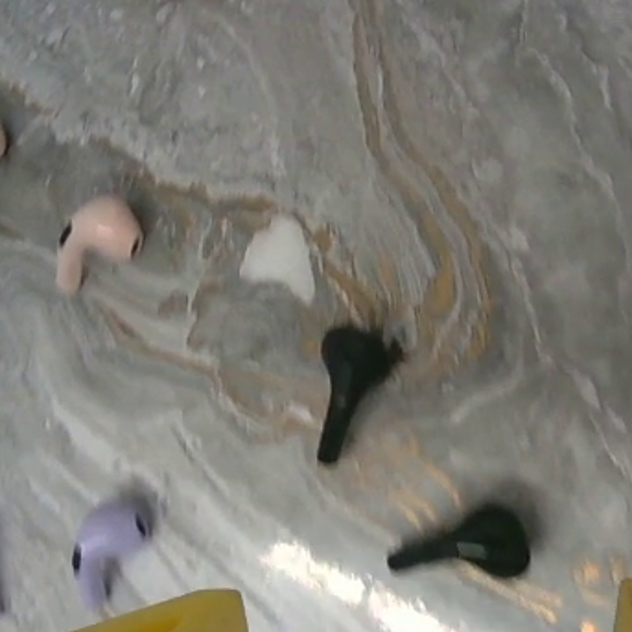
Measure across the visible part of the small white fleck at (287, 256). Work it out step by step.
Physical span: about 1.5 cm
Opposite edges: (276, 283), (300, 225)
Apparent span = sqrt((300 - 276)^2 + (283 - 225)^2) = 63 px
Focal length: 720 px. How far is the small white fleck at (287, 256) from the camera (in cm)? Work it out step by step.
Depth = focal length * physical span / apparent span = 720 * 1.5 / 63 = 17.1 cm
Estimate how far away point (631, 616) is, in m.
0.086
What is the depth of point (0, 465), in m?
0.210
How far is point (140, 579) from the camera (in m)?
0.190
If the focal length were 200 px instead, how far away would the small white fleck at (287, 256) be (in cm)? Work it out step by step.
Depth = focal length * physical span / apparent span = 200 * 1.5 / 63 = 4.8 cm
